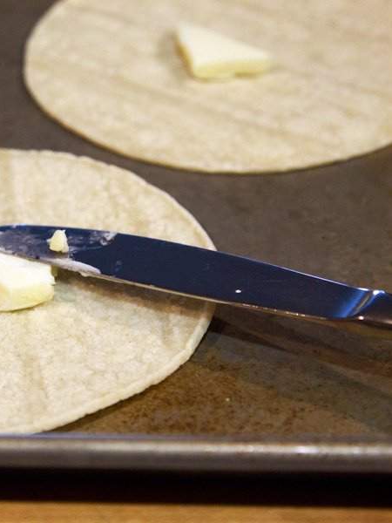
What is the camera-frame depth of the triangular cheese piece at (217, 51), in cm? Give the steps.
Opposite edges: (174, 31), (271, 68)
True size parallel to the image plane ≈ 3.5 cm
Apparent size = sqrt((271 - 174)^2 + (68 - 31)^2) = 104 px
Focal length ≈ 1910 px
Depth = focal length * true size / apparent size = 1910 * 3.5 / 104 = 64.3 cm
